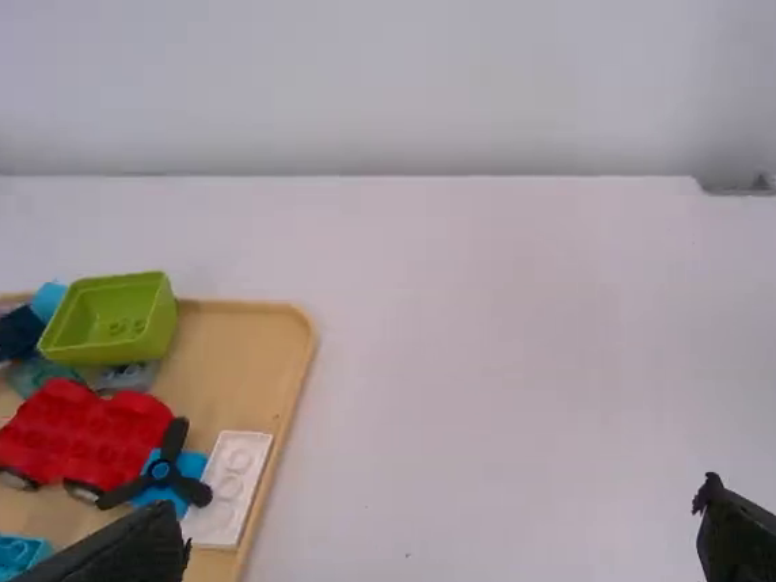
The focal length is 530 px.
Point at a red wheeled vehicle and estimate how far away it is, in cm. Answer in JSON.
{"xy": [80, 440], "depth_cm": 29.6}
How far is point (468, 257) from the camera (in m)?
0.422
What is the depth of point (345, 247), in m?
0.436
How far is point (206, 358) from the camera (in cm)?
36.0
